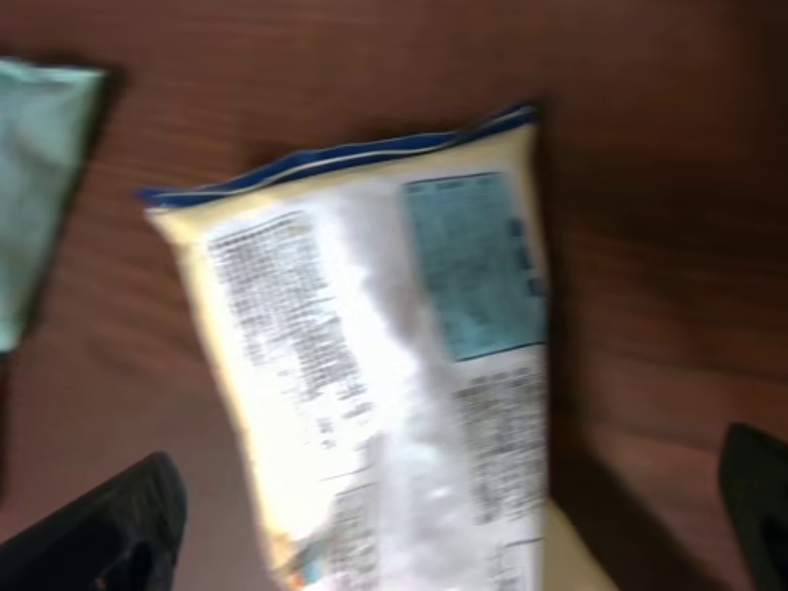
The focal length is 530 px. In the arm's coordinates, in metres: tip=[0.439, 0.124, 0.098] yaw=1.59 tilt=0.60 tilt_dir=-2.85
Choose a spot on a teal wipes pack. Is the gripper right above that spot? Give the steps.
Teal wipes pack: at (5, 112)
Where the gripper would land: (473, 444)
Gap right in the picture: about -0.186 m
Gap up in the picture: about 0.121 m
Picture right, in the arm's axes = (cos(yaw), sin(yaw)) = (cos(1.59), sin(1.59)) = (-0.019, 1.000)
Picture up, in the arm's axes = (-sin(yaw), cos(yaw)) = (-1.000, -0.019)
Move = gap right * picture right + gap up * picture up = -0.186 * (-0.019, 1.000) + 0.121 * (-1.000, -0.019) = (-0.117, -0.188) m
Target = tip + move = (0.439, 0.124) + (-0.117, -0.188) = (0.322, -0.064) m
Length of the move = sqrt((-0.117)^2 + (-0.188)^2) = 0.221 m
Lined up (within 0.02 m)? 0.221 >= 0.02, so no
